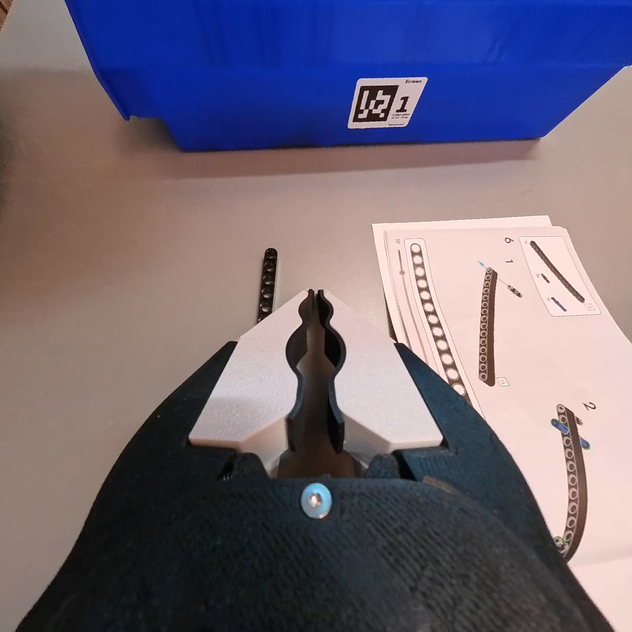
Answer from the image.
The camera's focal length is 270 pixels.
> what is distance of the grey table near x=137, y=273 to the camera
About 151 mm
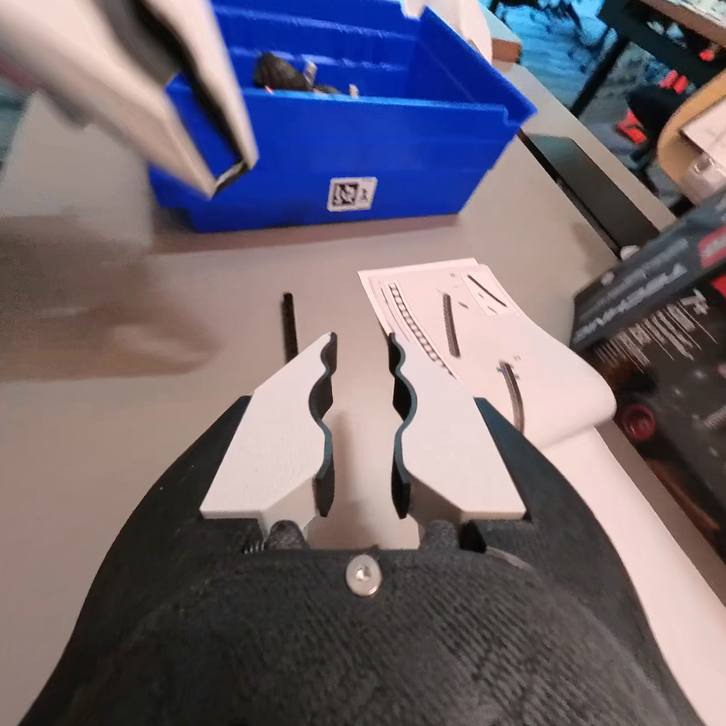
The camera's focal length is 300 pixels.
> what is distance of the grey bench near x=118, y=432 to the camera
About 170 mm
